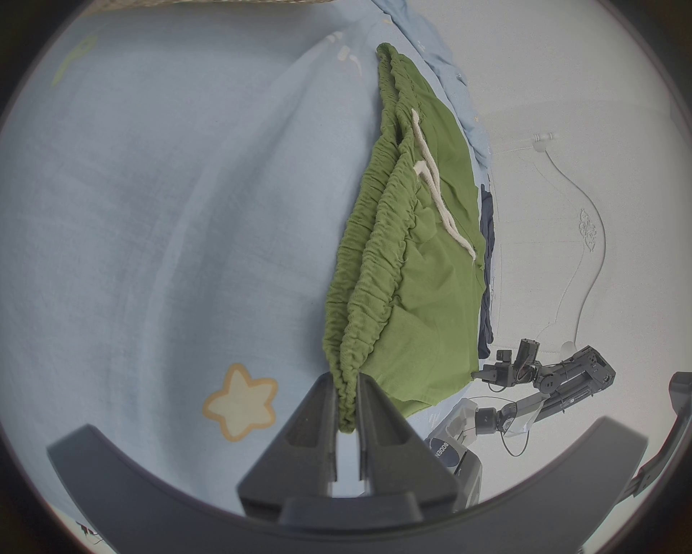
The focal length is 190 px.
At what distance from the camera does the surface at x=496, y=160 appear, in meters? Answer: ~0.892m.
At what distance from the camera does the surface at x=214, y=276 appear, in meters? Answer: ~0.061m.
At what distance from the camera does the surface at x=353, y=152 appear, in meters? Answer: ~0.109m.
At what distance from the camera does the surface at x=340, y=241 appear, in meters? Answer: ~0.101m.
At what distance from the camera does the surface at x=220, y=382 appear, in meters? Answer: ~0.060m.
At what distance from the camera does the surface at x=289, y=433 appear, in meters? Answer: ~0.047m.
